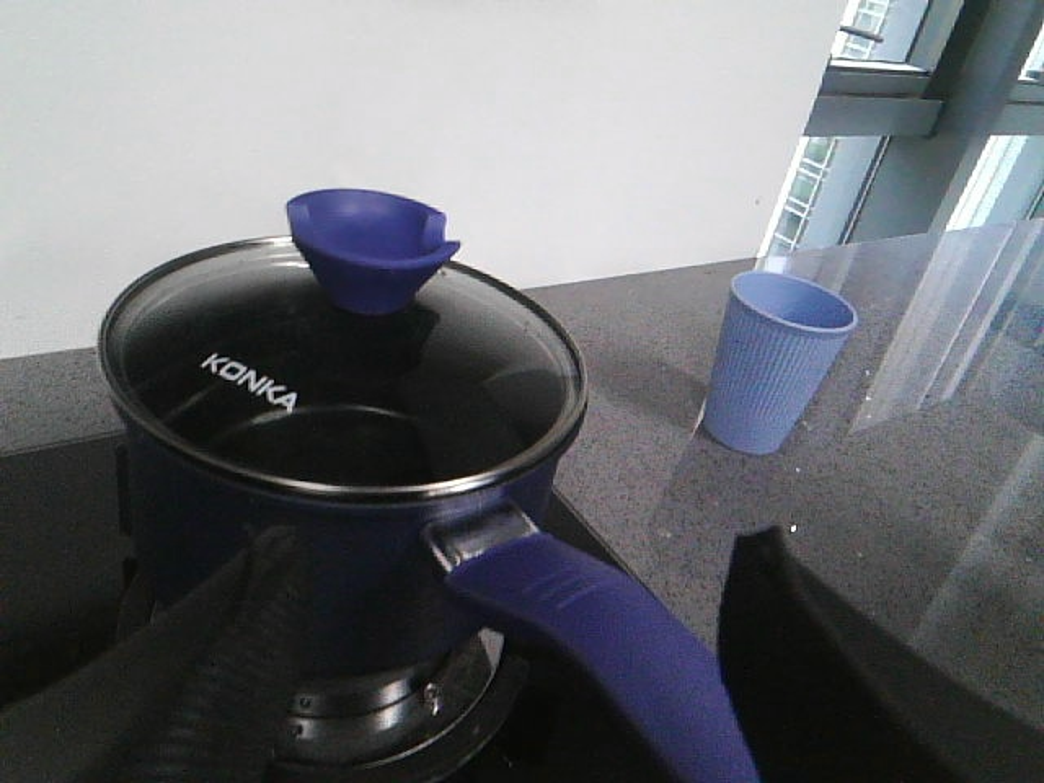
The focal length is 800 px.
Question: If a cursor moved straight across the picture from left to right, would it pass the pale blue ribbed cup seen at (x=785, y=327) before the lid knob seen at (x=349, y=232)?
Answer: No.

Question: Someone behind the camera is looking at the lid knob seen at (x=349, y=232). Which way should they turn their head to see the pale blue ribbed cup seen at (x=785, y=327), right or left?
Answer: Right.

